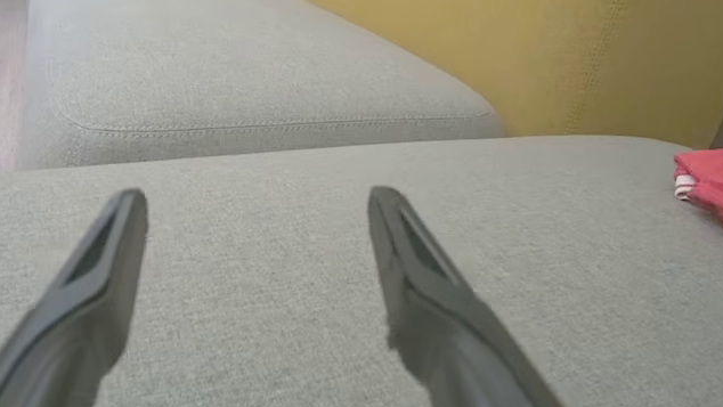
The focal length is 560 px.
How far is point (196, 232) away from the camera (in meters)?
0.272

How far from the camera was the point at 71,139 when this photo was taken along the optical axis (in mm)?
470

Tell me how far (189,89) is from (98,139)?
0.360 ft

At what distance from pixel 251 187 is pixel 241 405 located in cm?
16.4

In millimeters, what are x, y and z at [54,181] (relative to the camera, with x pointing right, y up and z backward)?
(-181, 12, -303)

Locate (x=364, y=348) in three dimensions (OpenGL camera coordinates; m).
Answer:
(0.000, -0.056, -0.224)

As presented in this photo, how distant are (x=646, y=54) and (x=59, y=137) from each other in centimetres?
64.8

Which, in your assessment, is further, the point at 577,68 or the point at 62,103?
the point at 577,68

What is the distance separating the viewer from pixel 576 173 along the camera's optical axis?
1.475ft

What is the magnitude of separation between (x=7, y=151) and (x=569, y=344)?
44.43 inches

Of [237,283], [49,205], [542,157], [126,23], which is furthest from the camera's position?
[126,23]

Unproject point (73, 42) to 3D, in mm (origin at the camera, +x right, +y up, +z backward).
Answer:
(-353, 199, -624)

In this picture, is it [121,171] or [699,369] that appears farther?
[121,171]

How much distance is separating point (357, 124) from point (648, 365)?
0.391 metres

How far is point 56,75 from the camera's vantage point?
553mm

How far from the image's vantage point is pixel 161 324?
21.0 cm

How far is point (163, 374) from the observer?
191 mm

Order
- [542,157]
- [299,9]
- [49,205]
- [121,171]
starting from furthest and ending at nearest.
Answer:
[299,9] → [542,157] → [121,171] → [49,205]

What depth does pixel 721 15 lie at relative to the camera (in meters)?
0.708

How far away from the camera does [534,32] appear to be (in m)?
0.730

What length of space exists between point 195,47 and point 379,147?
0.300 meters

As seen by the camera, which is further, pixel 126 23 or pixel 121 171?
pixel 126 23

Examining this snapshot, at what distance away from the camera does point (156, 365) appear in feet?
0.631
